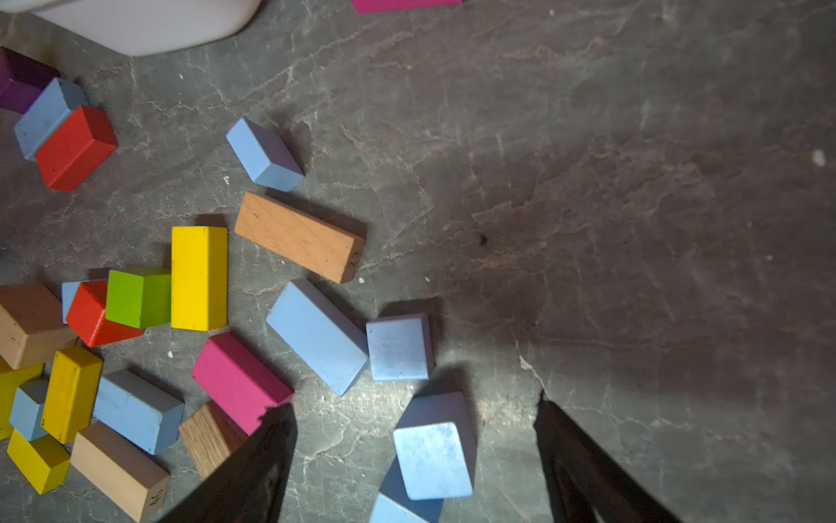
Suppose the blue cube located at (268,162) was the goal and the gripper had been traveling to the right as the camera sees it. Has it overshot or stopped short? Overshot
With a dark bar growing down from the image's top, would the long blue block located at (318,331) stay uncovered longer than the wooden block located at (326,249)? Yes
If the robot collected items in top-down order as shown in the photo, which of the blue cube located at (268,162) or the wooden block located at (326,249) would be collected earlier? The blue cube
